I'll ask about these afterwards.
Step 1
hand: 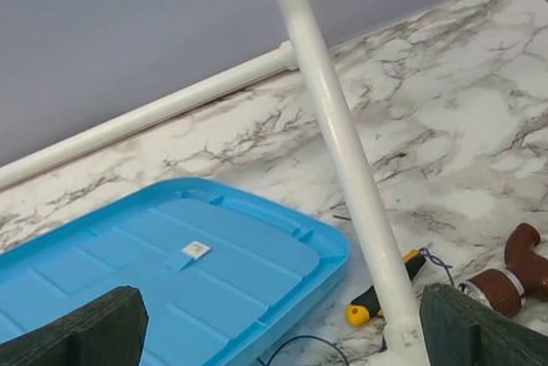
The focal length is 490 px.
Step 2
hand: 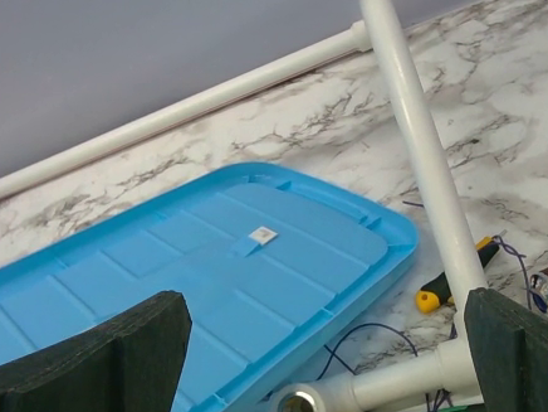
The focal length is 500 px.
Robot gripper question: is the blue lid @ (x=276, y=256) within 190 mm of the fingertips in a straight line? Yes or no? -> no
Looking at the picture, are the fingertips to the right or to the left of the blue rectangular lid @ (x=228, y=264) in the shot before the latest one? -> right
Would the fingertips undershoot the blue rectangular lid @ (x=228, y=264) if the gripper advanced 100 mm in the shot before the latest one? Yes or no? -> yes
